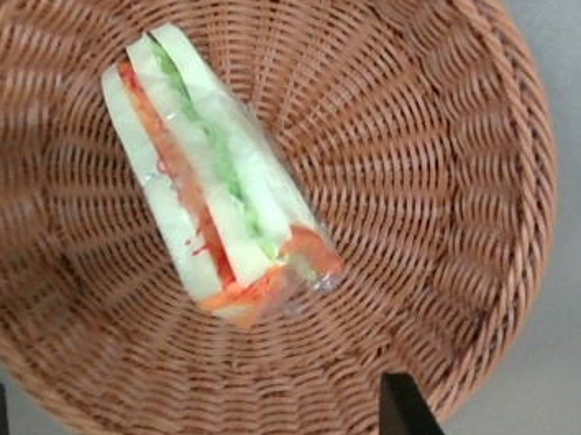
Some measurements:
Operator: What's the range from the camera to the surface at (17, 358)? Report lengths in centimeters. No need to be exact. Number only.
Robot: 32
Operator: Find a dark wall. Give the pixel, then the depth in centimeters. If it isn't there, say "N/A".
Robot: N/A
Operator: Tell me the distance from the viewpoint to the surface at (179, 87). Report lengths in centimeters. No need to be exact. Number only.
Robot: 28
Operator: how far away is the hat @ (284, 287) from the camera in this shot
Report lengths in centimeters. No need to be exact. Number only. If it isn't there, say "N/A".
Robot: N/A
